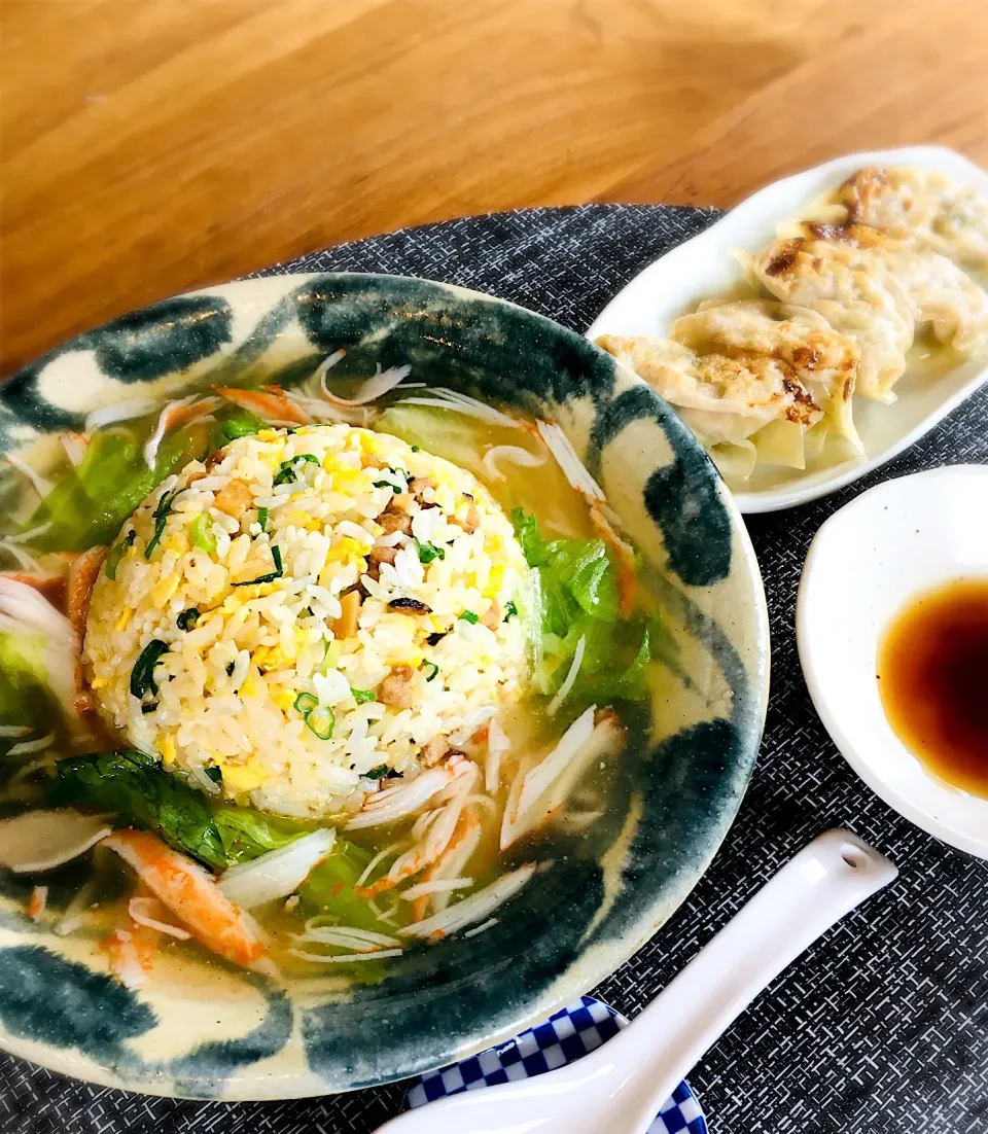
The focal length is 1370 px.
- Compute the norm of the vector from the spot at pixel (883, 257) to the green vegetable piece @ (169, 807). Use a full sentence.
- The distance separating the spot at pixel (883, 257) and the green vegetable piece @ (169, 807) is roughly 31.4 cm.
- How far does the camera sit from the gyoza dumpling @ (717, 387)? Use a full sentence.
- From the viewpoint of this photo, the gyoza dumpling @ (717, 387) is 44.8 cm away.
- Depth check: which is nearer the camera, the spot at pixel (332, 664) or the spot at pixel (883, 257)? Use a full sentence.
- Comparing the spot at pixel (332, 664) with the spot at pixel (883, 257), the nearer to the camera is the spot at pixel (332, 664).
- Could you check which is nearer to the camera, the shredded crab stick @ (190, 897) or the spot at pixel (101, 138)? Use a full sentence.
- Between the shredded crab stick @ (190, 897) and the spot at pixel (101, 138), the one closer to the camera is the shredded crab stick @ (190, 897).
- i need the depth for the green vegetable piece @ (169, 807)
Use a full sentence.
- Measured from the camera, the green vegetable piece @ (169, 807) is 33.7 cm away.
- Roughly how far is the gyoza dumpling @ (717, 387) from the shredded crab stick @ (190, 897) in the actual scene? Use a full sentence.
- distance from the gyoza dumpling @ (717, 387) to the shredded crab stick @ (190, 897) is roughly 23.4 cm
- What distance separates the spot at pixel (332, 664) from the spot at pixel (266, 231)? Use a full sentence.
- The direct distance between the spot at pixel (332, 664) and the spot at pixel (266, 231) works out to 27.2 cm.
